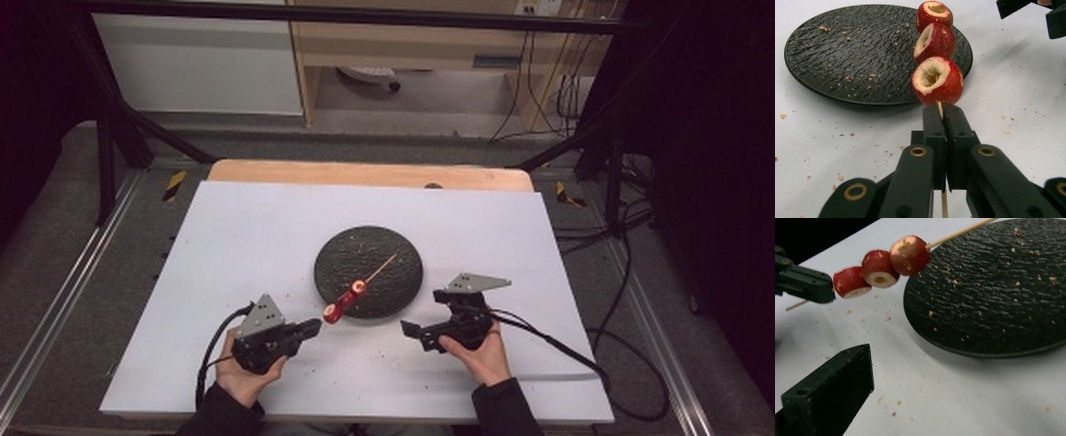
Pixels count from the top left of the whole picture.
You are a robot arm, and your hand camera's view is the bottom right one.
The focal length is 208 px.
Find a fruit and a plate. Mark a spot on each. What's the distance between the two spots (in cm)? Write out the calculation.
Fruit: at (880, 266), depth ≈ 15.5 cm
Plate: at (1038, 285), depth ≈ 19.9 cm
Difference in the image plane ≈ 13.7 cm
Depth difference = 19.9 - 15.5 = 4.4 cm
Distance = √(difference in the image plane² + depth difference²) = √(13.7² + 4.4²) = 14.4 cm
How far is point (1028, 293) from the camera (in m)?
0.195
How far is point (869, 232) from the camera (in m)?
0.440
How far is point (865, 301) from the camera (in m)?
0.282
